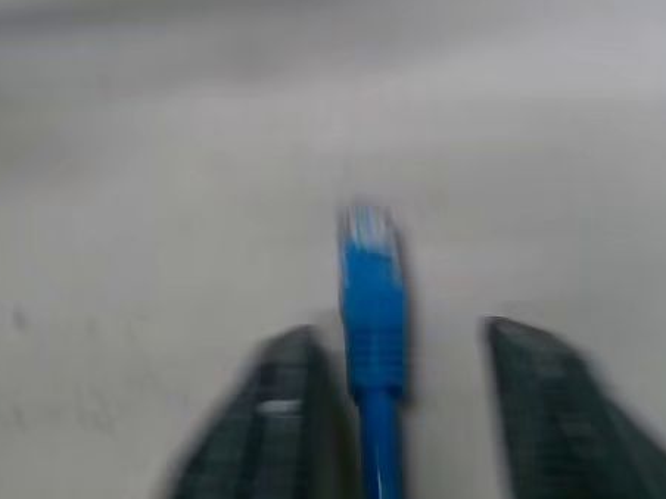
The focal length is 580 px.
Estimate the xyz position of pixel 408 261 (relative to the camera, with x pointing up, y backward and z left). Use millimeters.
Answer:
(-2, -118, -15)

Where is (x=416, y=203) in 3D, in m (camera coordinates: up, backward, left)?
(0.010, -0.127, -0.018)

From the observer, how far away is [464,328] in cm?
10.8

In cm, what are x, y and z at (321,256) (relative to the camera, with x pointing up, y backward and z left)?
(-0.2, -11.9, 0.2)

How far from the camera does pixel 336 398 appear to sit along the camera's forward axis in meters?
0.093

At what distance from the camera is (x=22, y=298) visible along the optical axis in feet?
0.372

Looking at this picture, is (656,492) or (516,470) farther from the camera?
(516,470)

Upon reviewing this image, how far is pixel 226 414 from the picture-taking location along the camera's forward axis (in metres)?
0.074

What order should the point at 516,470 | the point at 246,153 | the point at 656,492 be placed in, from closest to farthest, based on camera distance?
the point at 656,492, the point at 516,470, the point at 246,153

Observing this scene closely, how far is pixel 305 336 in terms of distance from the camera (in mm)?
89

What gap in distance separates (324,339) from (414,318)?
18 millimetres

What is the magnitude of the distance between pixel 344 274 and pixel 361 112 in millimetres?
51

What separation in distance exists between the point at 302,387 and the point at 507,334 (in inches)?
1.32

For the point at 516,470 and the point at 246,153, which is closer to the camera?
the point at 516,470

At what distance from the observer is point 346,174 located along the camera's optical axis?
13.3 cm

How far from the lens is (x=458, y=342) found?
0.351ft

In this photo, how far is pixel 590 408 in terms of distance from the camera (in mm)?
70

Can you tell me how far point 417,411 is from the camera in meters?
0.100

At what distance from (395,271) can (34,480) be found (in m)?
0.071

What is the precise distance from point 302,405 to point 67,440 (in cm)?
4.8

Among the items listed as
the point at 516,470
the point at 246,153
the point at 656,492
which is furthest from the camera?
the point at 246,153
